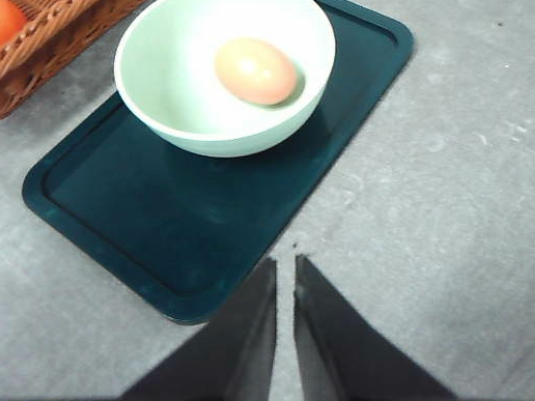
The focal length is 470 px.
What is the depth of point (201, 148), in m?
0.27
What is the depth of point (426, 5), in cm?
38.2
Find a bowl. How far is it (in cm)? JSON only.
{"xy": [168, 83], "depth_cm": 32.1}
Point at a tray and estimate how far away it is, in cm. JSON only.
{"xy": [179, 223], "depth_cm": 29.2}
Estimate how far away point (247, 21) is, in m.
0.33
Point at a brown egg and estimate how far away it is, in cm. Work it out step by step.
Pixel: (253, 69)
Edge pixels: (216, 57), (295, 84)
Span in the image = √((295 - 216)² + (84 - 57)²) = 83 px
Actual span ≈ 5.6 cm
Distance from the camera = focal length · actual span / span in the image = 470 · 5.6 / 83 = 31.7 cm
